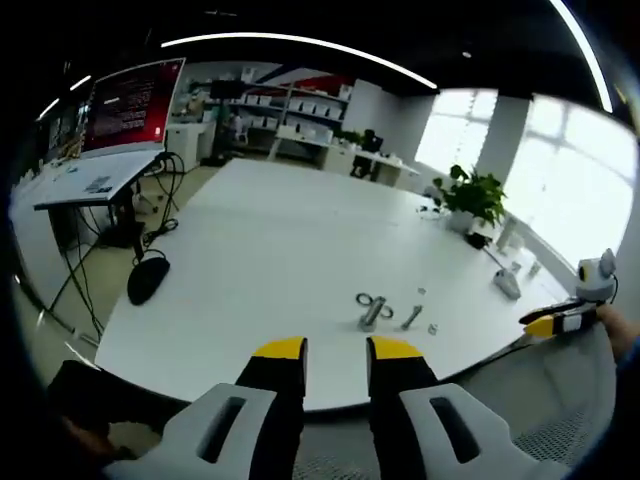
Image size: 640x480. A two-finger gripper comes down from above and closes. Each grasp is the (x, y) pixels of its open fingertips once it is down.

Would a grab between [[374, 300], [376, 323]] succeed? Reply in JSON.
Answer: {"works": true}

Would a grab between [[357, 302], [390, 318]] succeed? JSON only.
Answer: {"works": true}

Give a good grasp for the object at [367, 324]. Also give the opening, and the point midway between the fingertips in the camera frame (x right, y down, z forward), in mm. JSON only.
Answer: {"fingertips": [[357, 305], [389, 317]], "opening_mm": 58, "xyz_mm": [68, 112, 334]}

